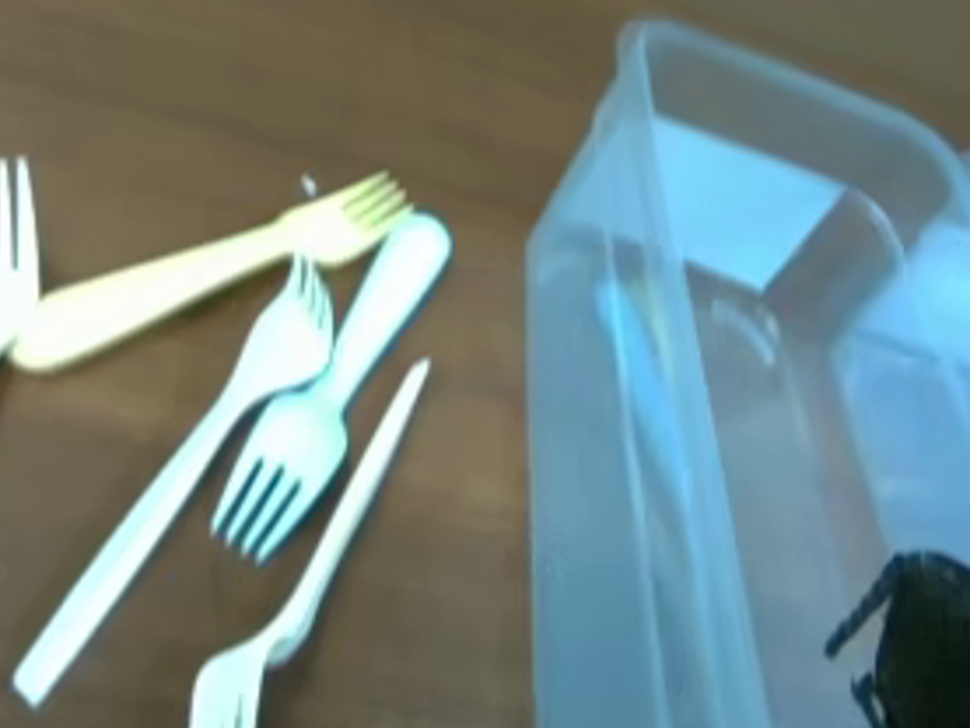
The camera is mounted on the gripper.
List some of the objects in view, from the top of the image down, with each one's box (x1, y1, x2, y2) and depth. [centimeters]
1. yellow plastic fork: [11, 172, 410, 371]; 32.3 cm
2. white plastic fork: [214, 214, 452, 564]; 32.0 cm
3. white plastic fork: [14, 256, 333, 707]; 34.7 cm

